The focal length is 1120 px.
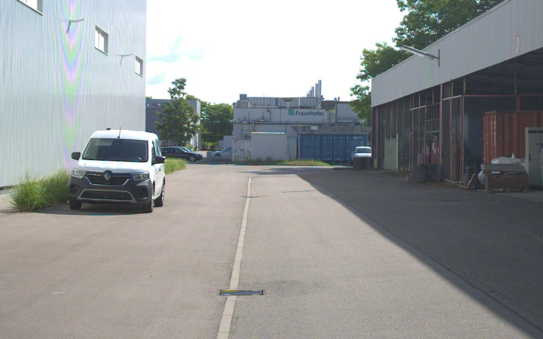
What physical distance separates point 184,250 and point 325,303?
5.72 metres

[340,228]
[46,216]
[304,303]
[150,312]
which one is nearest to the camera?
[150,312]

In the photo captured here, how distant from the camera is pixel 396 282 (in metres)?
12.5

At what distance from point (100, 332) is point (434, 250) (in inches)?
302

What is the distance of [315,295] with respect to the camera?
1180cm

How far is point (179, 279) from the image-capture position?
13.1 m

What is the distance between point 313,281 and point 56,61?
25942 millimetres

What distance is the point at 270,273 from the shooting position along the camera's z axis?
1403 centimetres

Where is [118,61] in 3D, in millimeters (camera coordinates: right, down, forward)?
(-7279, -5100, 52863)

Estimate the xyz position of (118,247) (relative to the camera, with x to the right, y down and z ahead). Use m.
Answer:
(-2.26, 1.14, 16.47)

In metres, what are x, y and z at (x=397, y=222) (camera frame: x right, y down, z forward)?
(2.45, 1.01, 21.68)

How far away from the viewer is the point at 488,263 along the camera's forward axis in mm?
14196

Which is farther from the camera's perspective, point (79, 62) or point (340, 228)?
point (79, 62)

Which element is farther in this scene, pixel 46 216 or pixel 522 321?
pixel 46 216

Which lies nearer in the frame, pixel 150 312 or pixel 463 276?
pixel 150 312

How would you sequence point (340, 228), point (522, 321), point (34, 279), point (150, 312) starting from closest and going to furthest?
point (522, 321)
point (150, 312)
point (34, 279)
point (340, 228)

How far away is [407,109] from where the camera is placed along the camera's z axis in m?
60.1

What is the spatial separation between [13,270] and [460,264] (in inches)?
215

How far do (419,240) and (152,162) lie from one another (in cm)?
834

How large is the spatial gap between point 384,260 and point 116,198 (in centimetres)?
1012

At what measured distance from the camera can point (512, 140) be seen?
37472 mm

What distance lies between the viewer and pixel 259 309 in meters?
10.9

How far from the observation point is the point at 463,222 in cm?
2119
